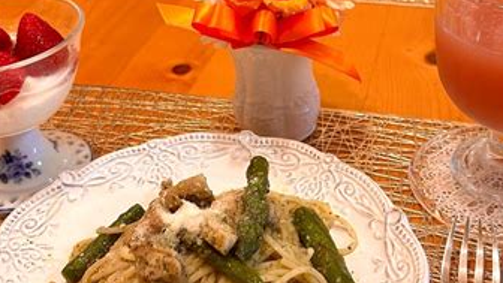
Query: I want to know how far the orange ribbon on flowers at <265, 30> is from the camera.
1. 0.594 meters
2. 0.270 meters
Result: 1.
Query: Between the orange ribbon on flowers at <265, 30> and the white ceramic vase at <274, 93>, how far is it?
1. 0.018 meters
2. 0.054 meters
3. 0.010 meters
4. 0.031 meters
Result: 2.
Query: How far does the white ceramic vase at <274, 93> lie from the point of view of this shot?
1. 0.418 meters
2. 0.273 meters
3. 0.639 meters
Result: 3.
Query: What's the depth of point <45, 202> in this frame?
1. 0.208 meters
2. 0.596 meters
3. 0.295 meters
4. 0.420 meters
Result: 2.
Query: the depth at point <482, 196>?
1. 0.136 meters
2. 0.286 meters
3. 0.601 meters
Result: 3.
Query: Between point <458, 71> and point <45, 202>, how far is it?
1. 0.111 meters
2. 1.165 meters
3. 0.243 meters
4. 0.532 meters
Result: 3.
Query: What's the camera depth reading for point <289, 30>?
1. 0.599 meters
2. 1.141 meters
Result: 1.
